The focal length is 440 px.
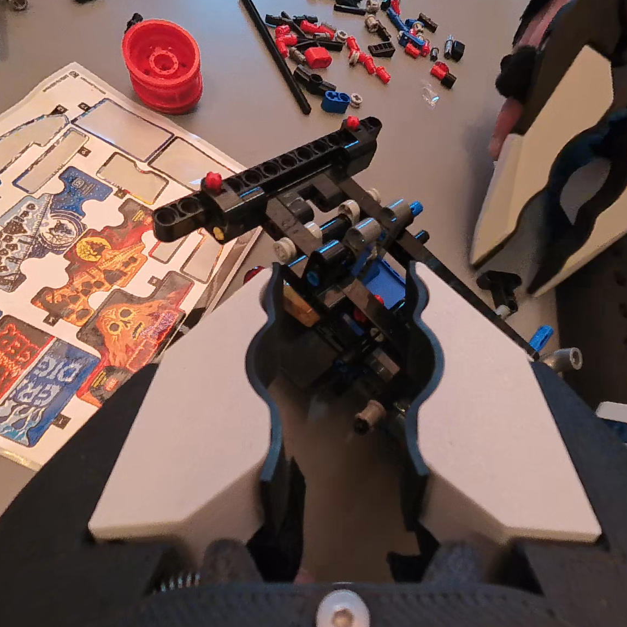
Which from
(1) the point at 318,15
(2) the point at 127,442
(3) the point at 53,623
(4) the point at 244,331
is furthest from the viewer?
(1) the point at 318,15

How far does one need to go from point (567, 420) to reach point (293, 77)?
229 millimetres

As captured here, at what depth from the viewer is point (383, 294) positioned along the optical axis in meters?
0.151

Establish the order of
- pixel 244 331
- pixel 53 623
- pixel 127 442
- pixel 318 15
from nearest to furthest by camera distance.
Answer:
pixel 53 623 → pixel 127 442 → pixel 244 331 → pixel 318 15

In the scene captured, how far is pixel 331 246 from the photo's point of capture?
13.0 centimetres

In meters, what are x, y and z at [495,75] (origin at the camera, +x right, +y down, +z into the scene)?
(0.141, -0.181, 0.327)

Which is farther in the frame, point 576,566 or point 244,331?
point 244,331

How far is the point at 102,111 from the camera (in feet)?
0.644

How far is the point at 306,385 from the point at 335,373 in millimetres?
11

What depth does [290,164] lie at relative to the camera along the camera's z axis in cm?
15.0

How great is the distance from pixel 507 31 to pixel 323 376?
0.378 m

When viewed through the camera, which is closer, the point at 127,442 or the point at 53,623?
the point at 53,623

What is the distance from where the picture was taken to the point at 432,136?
266 mm

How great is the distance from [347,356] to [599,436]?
76mm

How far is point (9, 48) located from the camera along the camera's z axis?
197 millimetres

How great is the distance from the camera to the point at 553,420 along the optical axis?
0.075m

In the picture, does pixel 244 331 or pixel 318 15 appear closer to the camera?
pixel 244 331

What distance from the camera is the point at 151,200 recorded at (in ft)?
0.607

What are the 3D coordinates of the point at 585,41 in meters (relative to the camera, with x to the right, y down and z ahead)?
(0.112, -0.110, 0.171)

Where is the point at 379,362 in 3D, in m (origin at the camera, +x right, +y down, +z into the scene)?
(0.022, 0.016, 0.138)

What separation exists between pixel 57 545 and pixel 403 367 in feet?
0.319

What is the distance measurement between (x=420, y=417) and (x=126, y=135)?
0.179 m

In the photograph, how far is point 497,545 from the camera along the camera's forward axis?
6.0 centimetres
